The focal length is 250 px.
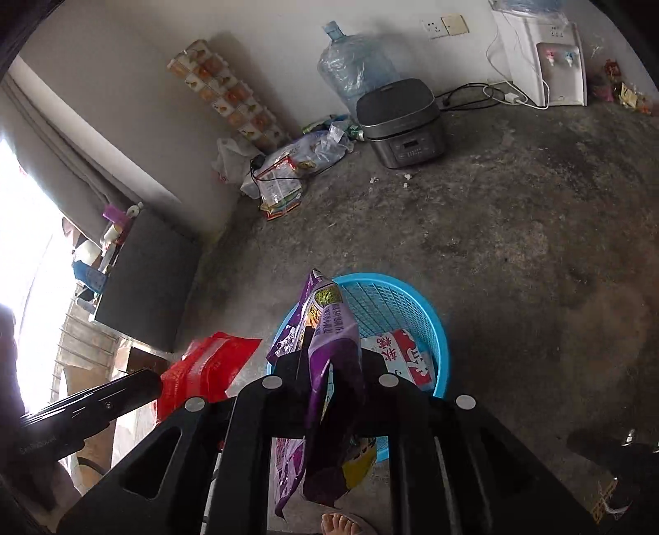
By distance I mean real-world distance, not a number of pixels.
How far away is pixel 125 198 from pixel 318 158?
3.549 feet

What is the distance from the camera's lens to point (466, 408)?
63 mm

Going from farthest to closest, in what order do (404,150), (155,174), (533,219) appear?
1. (155,174)
2. (404,150)
3. (533,219)

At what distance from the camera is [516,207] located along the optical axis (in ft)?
1.49

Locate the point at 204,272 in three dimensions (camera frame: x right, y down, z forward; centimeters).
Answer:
(-57.8, -0.2, 110.1)

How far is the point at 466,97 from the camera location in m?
0.72

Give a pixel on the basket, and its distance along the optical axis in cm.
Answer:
(412,305), 29.9 cm

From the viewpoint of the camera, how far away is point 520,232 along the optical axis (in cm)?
42.8

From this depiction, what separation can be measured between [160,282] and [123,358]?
1.386 ft

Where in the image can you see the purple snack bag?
(329,371)

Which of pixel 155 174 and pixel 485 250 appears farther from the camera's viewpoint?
pixel 155 174

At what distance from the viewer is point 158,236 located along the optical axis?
1.00 meters

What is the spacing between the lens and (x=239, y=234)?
3.479ft

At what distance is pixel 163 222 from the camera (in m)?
1.04

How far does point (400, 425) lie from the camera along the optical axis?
5.9 cm

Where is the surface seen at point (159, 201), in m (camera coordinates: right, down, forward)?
(-0.843, -0.359, 1.043)

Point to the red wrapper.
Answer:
(206,366)

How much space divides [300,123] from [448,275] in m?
1.13

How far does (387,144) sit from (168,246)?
1.04 meters

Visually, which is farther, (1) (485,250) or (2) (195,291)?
(2) (195,291)
